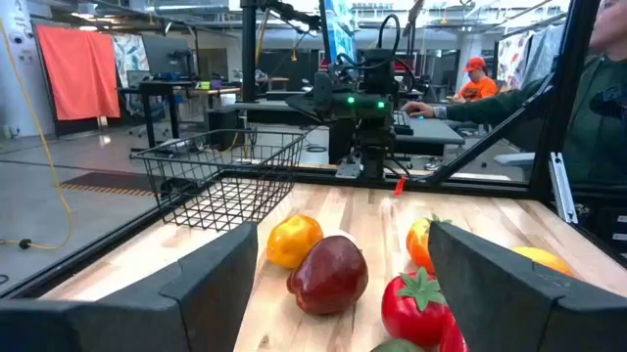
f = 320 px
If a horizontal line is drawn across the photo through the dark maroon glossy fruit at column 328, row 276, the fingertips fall above it.
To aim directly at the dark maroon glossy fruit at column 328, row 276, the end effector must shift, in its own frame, down.
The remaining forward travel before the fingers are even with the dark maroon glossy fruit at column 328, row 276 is 172 mm.
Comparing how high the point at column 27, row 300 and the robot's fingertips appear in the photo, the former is lower.
